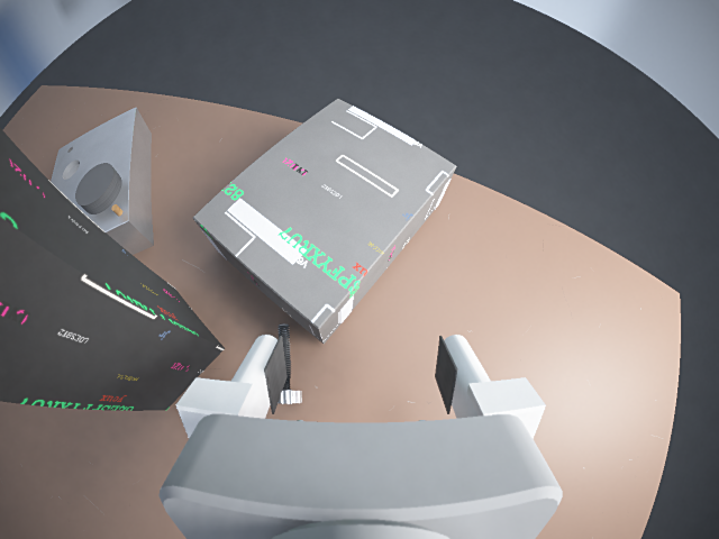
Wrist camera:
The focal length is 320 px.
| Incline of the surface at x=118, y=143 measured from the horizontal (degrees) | 0 |
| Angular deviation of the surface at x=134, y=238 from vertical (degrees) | 0 |
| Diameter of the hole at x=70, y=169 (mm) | 23 |
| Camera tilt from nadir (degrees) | 22 |
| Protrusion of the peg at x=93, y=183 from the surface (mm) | 14 |
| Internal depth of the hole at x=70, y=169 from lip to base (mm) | 6 |
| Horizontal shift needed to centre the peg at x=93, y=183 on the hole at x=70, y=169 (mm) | 73 |
